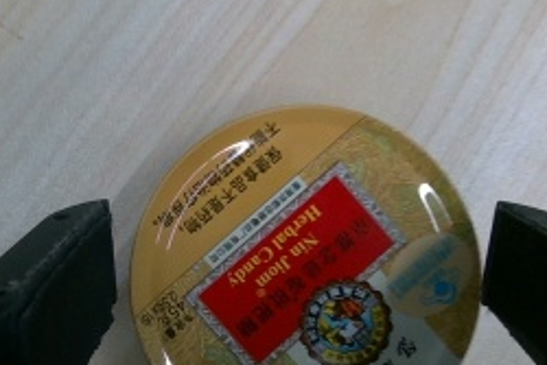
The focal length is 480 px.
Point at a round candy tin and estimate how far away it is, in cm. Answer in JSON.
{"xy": [307, 269], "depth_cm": 9.3}
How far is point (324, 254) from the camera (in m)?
0.093
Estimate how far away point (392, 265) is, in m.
0.094
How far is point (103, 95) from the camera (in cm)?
11.5
